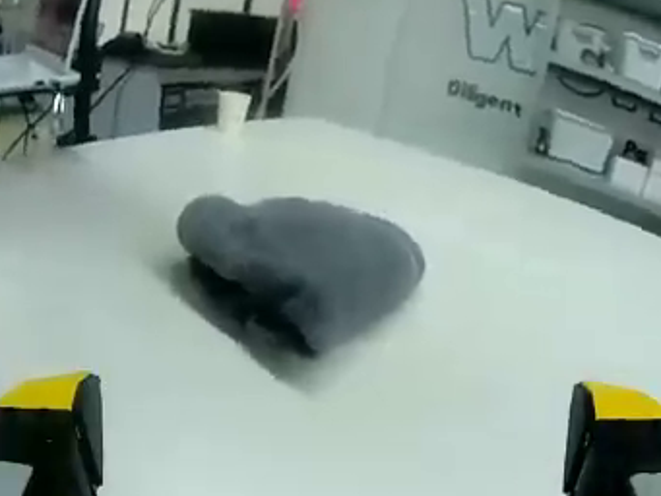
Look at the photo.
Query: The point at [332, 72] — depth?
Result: 265.7 cm.
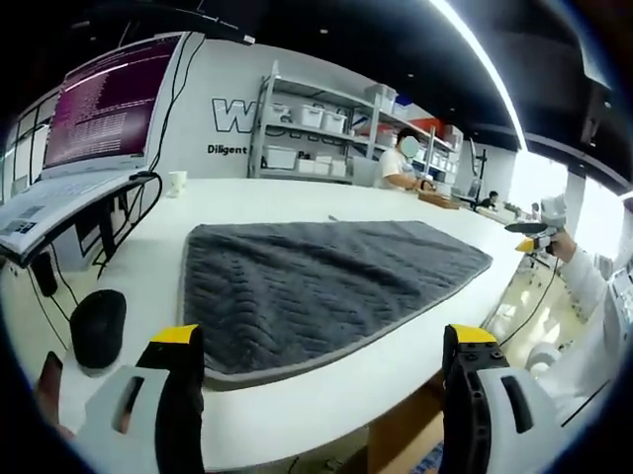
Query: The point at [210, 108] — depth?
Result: 198.9 cm.
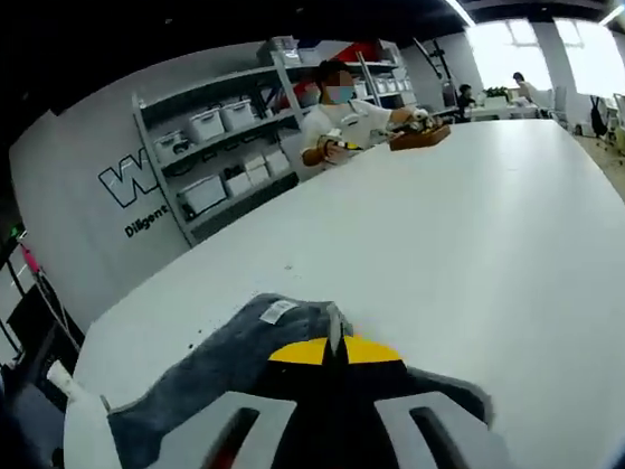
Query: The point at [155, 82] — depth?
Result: 178.7 cm.
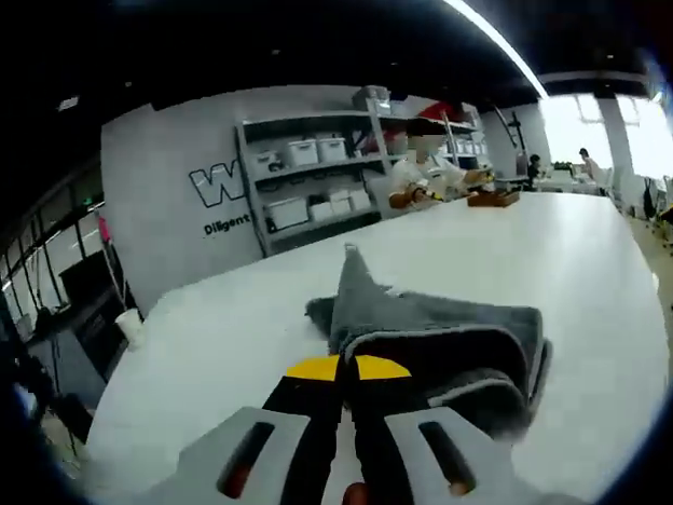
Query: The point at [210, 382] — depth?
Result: 25.8 cm.
